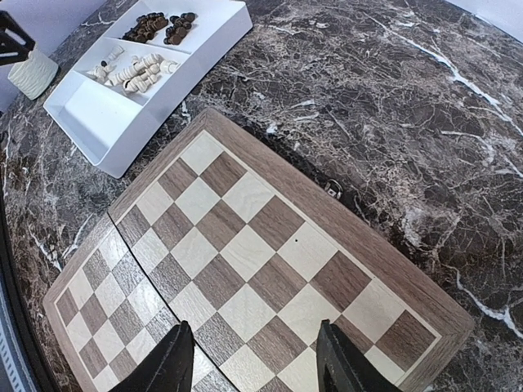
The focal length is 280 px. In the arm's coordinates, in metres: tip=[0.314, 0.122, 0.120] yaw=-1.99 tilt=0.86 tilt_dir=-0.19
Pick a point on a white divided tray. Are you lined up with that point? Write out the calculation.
White divided tray: pixel (111, 124)
Spot straight below the gripper: (288, 322)
Gap right in the picture ≈ -0.223 m
Gap up in the picture ≈ 0.225 m
Picture right, in the arm's axes = (cos(yaw), sin(yaw)) = (cos(-1.99), sin(-1.99)) = (-0.407, -0.913)
Picture up, in the arm's axes = (-sin(yaw), cos(yaw)) = (0.913, -0.407)
Move = gap right × picture right + gap up × picture up = -0.223 × (-0.407, -0.913) + 0.225 × (0.913, -0.407) = (0.296, 0.112) m
Target = tip + move = (0.314, 0.122) + (0.296, 0.112) = (0.610, 0.234) m
Distance to move = √(0.296² + 0.112²) = 0.316 m
Lined up (within 0.02 m)? 0.316 ≥ 0.02, so no
